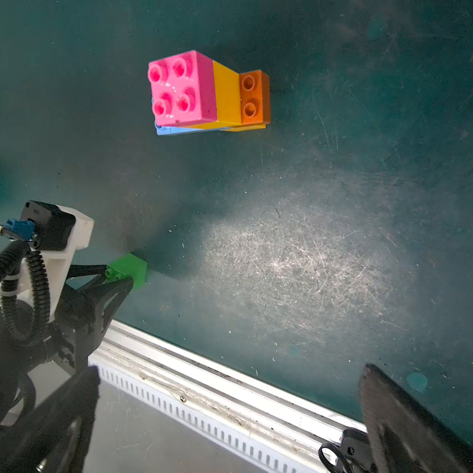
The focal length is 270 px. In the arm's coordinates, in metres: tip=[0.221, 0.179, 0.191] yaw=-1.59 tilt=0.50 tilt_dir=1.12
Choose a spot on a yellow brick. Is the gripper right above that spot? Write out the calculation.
Yellow brick: pixel (225, 76)
Where the gripper would land: (307, 243)
Offset right in the picture ≈ -0.047 m
Offset up in the picture ≈ 0.119 m
Picture right, in the arm's axes = (cos(yaw), sin(yaw)) = (cos(-1.59), sin(-1.59)) = (-0.019, -1.000)
Picture up, in the arm's axes = (-sin(yaw), cos(yaw)) = (1.000, -0.019)
Move = offset right * picture right + offset up * picture up = -0.047 * (-0.019, -1.000) + 0.119 * (1.000, -0.019) = (0.120, 0.045) m
Goal = tip + move = (0.221, 0.179) + (0.120, 0.045) = (0.341, 0.224) m
Distance to move = sqrt(0.120^2 + 0.045^2) = 0.128 m
Lined up (within 0.02 m)? 0.128 >= 0.02, so no
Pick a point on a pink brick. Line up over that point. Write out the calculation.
Pink brick: pixel (180, 76)
Where the gripper would land: (307, 243)
Offset right in the picture ≈ -0.055 m
Offset up in the picture ≈ 0.112 m
Picture right, in the arm's axes = (cos(yaw), sin(yaw)) = (cos(-1.59), sin(-1.59)) = (-0.019, -1.000)
Picture up, in the arm's axes = (-sin(yaw), cos(yaw)) = (1.000, -0.019)
Move = offset right * picture right + offset up * picture up = -0.055 * (-0.019, -1.000) + 0.112 * (1.000, -0.019) = (0.113, 0.053) m
Goal = tip + move = (0.221, 0.179) + (0.113, 0.053) = (0.334, 0.232) m
Distance to move = sqrt(0.113^2 + 0.053^2) = 0.125 m
Lined up to begin with (within 0.02 m)? 0.125 >= 0.02, so no
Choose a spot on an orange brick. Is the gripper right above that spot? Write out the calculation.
Orange brick: pixel (254, 81)
Where the gripper would land: (307, 243)
Offset right in the picture ≈ -0.035 m
Offset up in the picture ≈ 0.119 m
Picture right, in the arm's axes = (cos(yaw), sin(yaw)) = (cos(-1.59), sin(-1.59)) = (-0.019, -1.000)
Picture up, in the arm's axes = (-sin(yaw), cos(yaw)) = (1.000, -0.019)
Move = offset right * picture right + offset up * picture up = -0.035 * (-0.019, -1.000) + 0.119 * (1.000, -0.019) = (0.120, 0.033) m
Goal = tip + move = (0.221, 0.179) + (0.120, 0.033) = (0.341, 0.212) m
Distance to move = sqrt(0.120^2 + 0.033^2) = 0.124 m
Lined up (within 0.02 m)? 0.124 >= 0.02, so no
